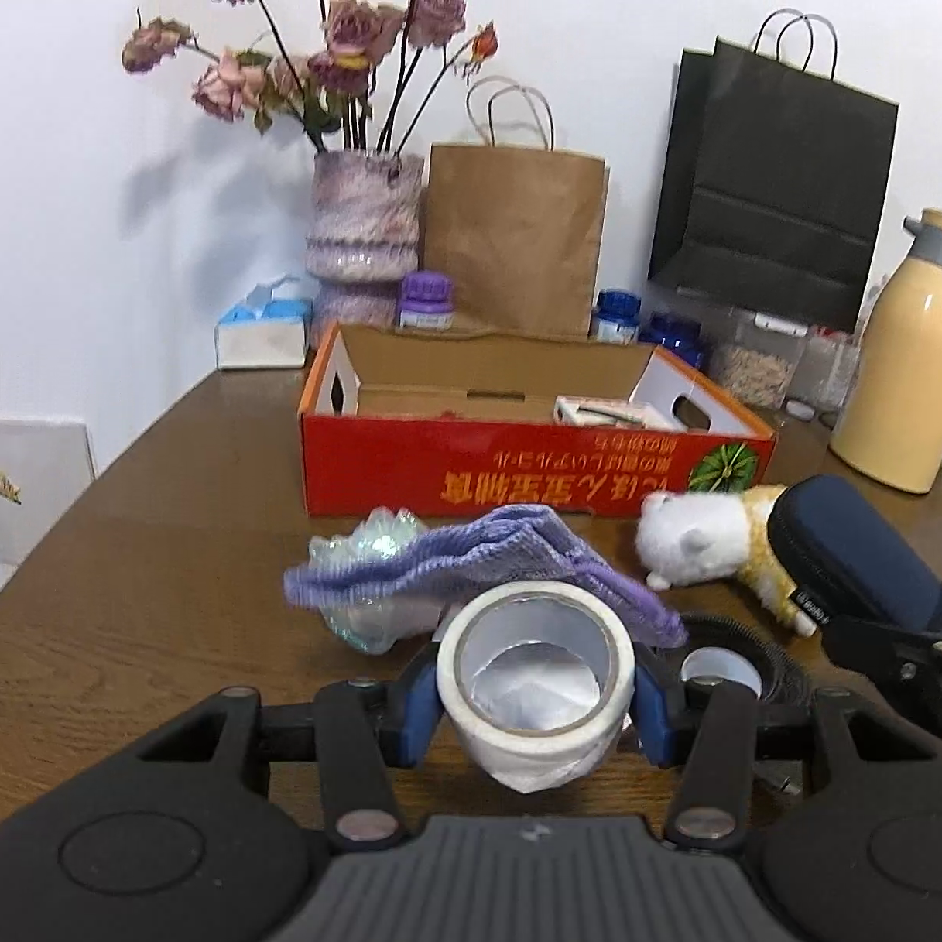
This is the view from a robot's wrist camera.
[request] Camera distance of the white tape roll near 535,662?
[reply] Maybe 15.2 centimeters.
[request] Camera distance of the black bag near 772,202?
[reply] Maybe 56.6 centimeters.
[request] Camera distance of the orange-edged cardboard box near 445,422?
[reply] Maybe 33.3 centimeters.
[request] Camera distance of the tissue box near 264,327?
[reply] Maybe 55.2 centimeters.
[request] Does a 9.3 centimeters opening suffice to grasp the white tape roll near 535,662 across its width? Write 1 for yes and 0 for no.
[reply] 1
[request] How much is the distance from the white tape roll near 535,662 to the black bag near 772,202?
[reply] Around 64.1 centimeters.
